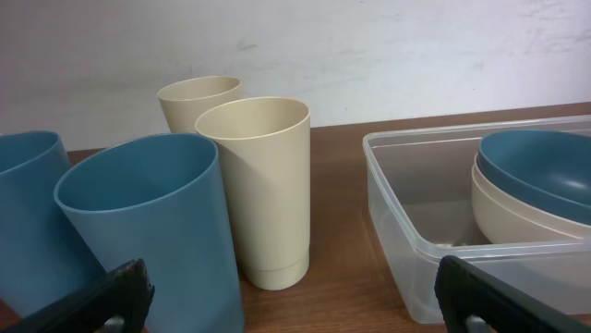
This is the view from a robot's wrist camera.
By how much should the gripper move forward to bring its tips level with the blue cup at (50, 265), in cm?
about 9.0 cm
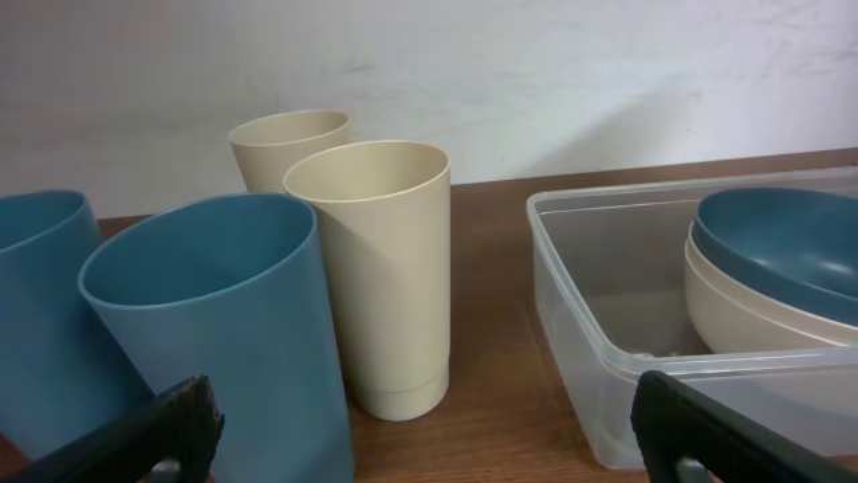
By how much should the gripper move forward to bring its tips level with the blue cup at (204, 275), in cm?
about 12.2 cm
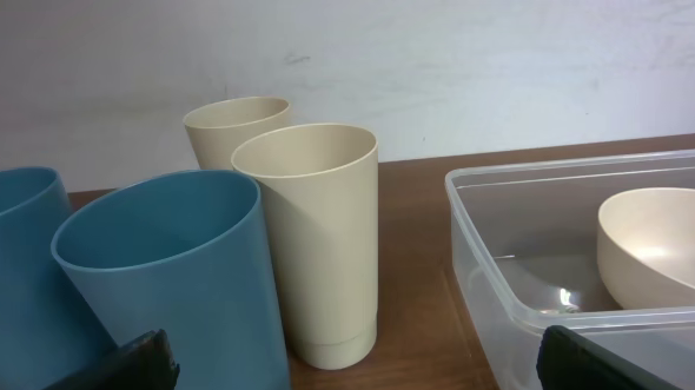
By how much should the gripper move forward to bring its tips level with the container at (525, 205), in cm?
about 25.8 cm
